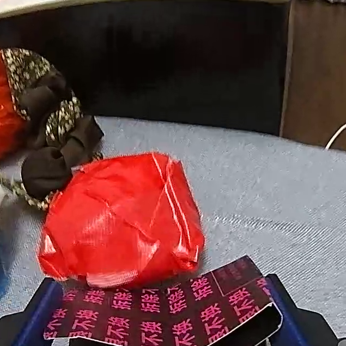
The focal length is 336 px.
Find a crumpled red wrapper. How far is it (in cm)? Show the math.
Position in the image: (121, 223)
Opposite edges: (42, 233), (198, 211)
Size in pixels = sqrt((198 - 42)**2 + (233 - 211)**2) = 158 px
Physical size ~ 7.7 cm
Distance = focal length * physical size / size in pixels = 336 * 7.7 / 158 = 16.4 cm
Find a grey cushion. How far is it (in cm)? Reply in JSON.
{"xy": [323, 233], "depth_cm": 16.1}
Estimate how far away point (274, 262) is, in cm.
15.5
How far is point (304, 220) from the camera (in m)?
0.169
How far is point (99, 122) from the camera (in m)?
0.254
